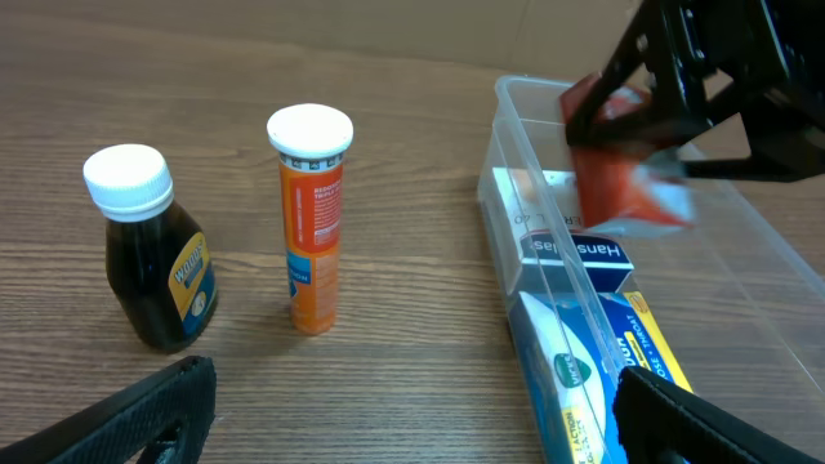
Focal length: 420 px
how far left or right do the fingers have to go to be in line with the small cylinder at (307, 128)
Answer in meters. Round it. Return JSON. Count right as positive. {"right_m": -0.04}
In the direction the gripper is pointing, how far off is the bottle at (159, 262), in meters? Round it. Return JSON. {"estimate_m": 0.09}
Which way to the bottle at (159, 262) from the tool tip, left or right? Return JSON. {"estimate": "left"}
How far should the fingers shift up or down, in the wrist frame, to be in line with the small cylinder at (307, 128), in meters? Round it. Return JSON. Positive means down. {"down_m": -0.04}
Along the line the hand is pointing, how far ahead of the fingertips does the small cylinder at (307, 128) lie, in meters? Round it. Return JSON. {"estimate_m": 0.10}
